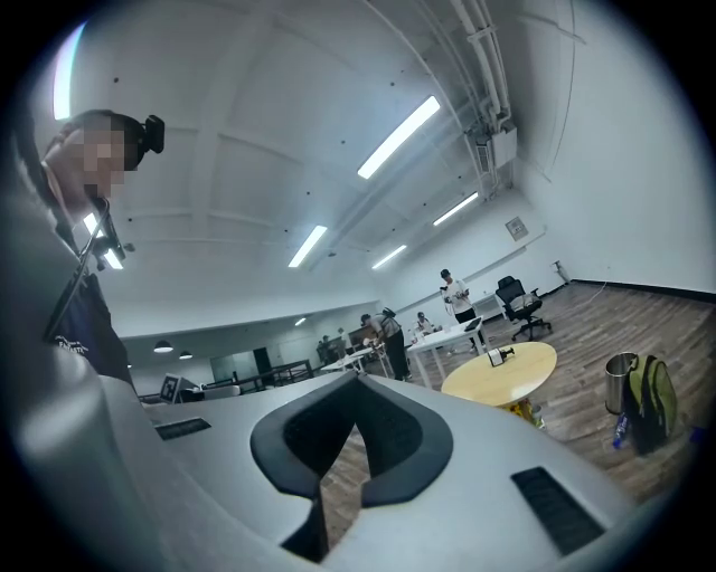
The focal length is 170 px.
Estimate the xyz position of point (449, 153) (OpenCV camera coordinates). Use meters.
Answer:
(1.905, -2.693, 2.729)

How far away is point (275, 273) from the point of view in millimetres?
4482

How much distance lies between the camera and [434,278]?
5557 millimetres

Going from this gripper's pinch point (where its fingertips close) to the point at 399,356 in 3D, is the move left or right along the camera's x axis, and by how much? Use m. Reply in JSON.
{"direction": "right", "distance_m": 0.865}

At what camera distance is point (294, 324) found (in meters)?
7.51

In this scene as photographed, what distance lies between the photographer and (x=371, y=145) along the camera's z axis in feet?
7.94

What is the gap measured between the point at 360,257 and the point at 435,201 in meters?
2.98

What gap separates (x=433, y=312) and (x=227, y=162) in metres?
6.67

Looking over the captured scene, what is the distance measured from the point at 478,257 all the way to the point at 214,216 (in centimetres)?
679.1

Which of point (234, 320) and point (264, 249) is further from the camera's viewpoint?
point (264, 249)

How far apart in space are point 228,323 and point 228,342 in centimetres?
529.9

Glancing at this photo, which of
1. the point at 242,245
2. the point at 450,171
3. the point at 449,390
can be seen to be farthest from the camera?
the point at 242,245

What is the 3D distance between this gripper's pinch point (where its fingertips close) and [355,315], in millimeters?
6724

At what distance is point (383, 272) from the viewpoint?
7065 millimetres

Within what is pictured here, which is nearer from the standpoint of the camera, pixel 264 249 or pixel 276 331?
pixel 264 249

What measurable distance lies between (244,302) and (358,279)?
13.376 feet

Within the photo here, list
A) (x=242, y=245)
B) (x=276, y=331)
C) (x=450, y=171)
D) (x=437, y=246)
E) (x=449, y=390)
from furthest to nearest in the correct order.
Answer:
(x=276, y=331), (x=437, y=246), (x=242, y=245), (x=450, y=171), (x=449, y=390)

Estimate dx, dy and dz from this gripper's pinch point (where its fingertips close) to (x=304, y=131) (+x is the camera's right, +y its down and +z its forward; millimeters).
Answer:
(-746, -2269, 1798)

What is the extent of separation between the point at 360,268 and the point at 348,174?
4.09 metres

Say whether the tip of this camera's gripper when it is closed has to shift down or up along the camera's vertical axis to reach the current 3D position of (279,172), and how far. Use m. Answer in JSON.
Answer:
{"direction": "up", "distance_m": 1.915}

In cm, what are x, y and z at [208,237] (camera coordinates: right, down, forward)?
(-319.8, -100.3, 290.3)

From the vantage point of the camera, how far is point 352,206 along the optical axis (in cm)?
365.9

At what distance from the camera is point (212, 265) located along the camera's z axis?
337.2cm

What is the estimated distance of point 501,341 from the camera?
2558mm

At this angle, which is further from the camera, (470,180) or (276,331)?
(276,331)

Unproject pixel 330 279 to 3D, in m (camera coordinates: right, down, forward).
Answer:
(-0.893, -0.132, 5.709)

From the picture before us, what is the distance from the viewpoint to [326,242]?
4.38m
